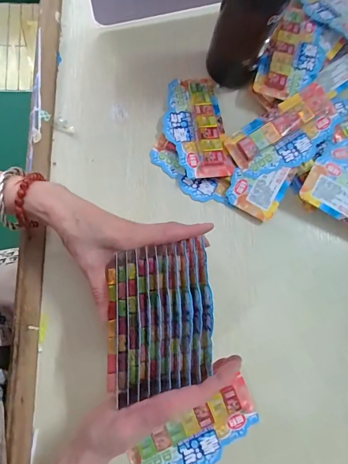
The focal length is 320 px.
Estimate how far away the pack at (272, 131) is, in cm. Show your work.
Endpoints: (231, 157), (327, 94)
Real span: about 14.5 cm
Apparent span = sqrt((327 - 231)^2 + (157 - 94)^2) = 115 px
Depth = focal length * real span / apparent span = 320 * 14.5 / 115 = 40.3 cm
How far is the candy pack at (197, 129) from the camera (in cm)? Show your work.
Endpoints: (180, 80), (205, 178)
Real span: about 13.0 cm
Apparent span = sqrt((205 - 180)^2 + (178 - 80)^2) = 101 px
Depth = focal length * real span / apparent span = 320 * 13.0 / 101 = 41.2 cm
